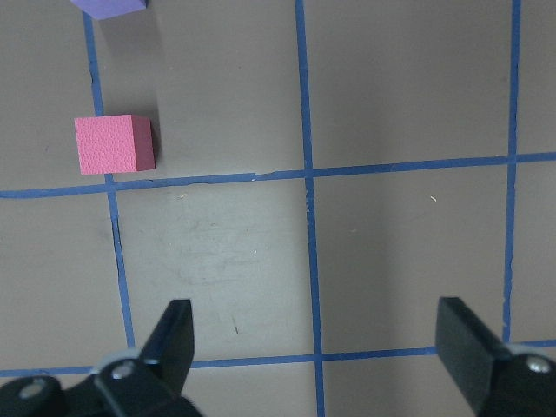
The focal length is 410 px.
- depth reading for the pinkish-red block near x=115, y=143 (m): 0.421
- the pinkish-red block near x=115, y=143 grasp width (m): 0.077
